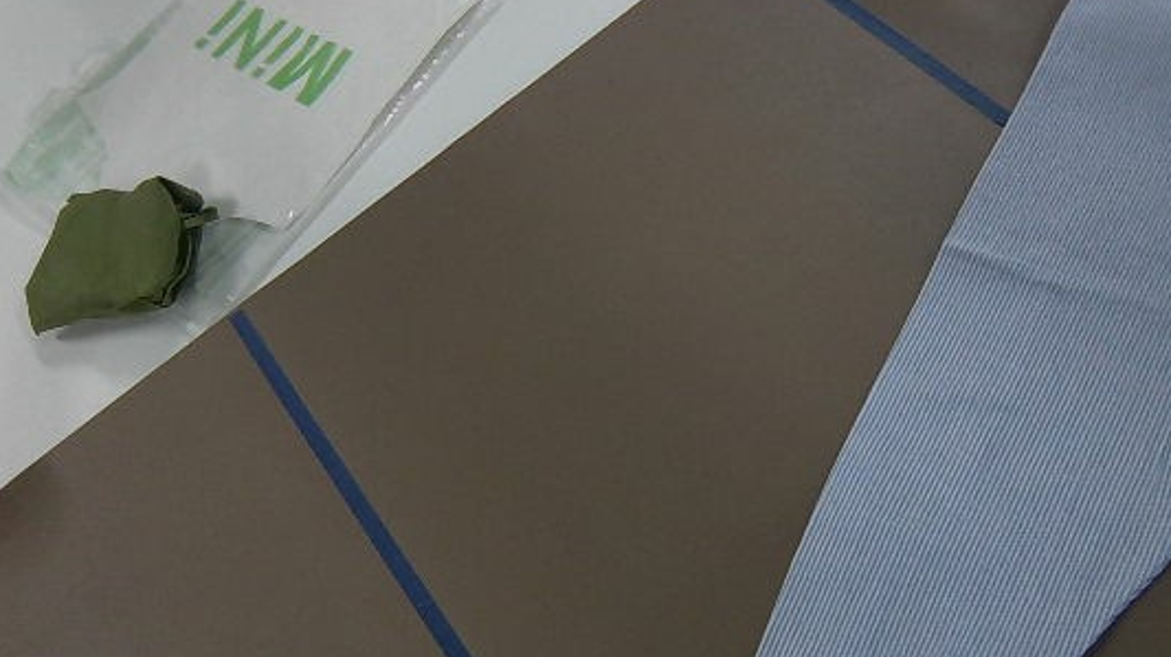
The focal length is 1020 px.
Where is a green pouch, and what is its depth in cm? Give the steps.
Position in the image: (115, 253)
Edges: (34, 269), (201, 233)
Apparent size = √((201 − 34)² + (269 − 233)²) = 171 px
Real size ≈ 12.6 cm
Depth = focal length × real size ÷ apparent size = 1020 × 12.6 ÷ 171 = 75.2 cm
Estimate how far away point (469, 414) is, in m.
0.554
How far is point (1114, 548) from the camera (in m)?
0.457
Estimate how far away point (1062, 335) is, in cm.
50.4
